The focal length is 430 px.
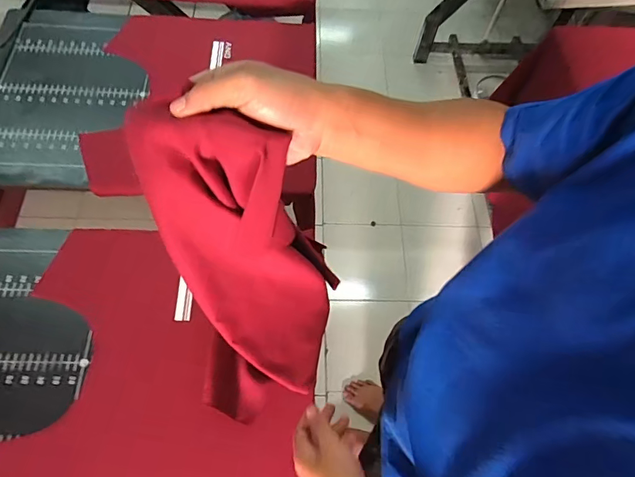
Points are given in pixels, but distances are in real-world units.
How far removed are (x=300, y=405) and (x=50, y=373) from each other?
0.34 m

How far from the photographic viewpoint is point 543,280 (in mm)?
322

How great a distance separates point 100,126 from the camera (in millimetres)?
757

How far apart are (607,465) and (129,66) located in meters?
0.91

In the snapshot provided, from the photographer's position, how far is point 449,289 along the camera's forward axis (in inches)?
17.26

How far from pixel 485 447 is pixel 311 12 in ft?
3.10

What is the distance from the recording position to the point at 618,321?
9.85 inches

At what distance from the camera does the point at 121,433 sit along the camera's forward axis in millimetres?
547

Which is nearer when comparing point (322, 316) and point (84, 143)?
point (322, 316)

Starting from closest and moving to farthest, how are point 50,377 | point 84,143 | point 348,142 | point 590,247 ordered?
point 590,247
point 348,142
point 50,377
point 84,143

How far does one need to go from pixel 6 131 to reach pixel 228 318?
546 millimetres

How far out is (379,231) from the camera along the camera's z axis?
1.72 metres

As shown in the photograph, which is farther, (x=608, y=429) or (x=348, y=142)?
(x=348, y=142)

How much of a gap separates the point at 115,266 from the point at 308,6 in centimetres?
71.1

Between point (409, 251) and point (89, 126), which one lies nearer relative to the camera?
point (89, 126)

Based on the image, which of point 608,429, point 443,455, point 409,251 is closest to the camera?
point 608,429

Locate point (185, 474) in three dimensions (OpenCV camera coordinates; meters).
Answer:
(-0.162, 0.289, 0.526)

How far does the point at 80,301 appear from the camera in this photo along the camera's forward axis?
24.17 inches

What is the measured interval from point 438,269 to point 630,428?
147.7 cm

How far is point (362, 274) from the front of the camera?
1.67 metres

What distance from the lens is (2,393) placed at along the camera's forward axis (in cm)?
56.1

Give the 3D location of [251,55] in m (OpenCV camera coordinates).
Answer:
(-0.146, -0.405, 0.949)

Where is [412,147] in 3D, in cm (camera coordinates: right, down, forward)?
(8.8, -8.4, 39.5)
